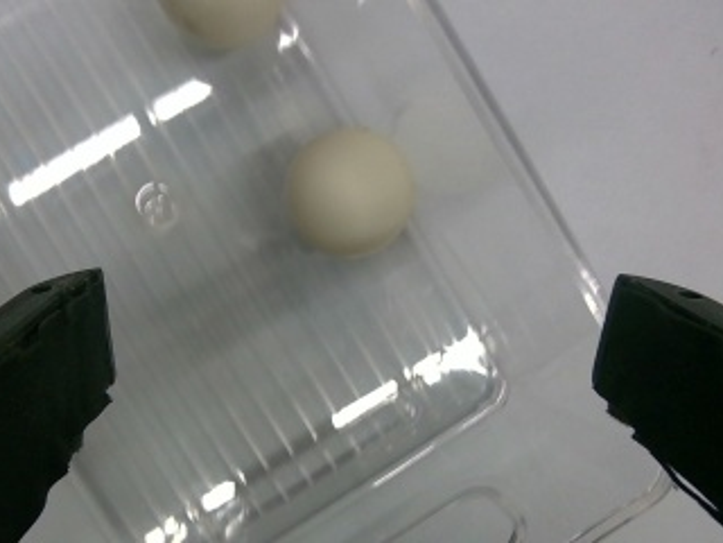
Along the camera's viewing axis, the white ball seen at <349, 177> is 15 cm out.
The real width of the white ball seen at <349, 177> is roughly 4 cm.
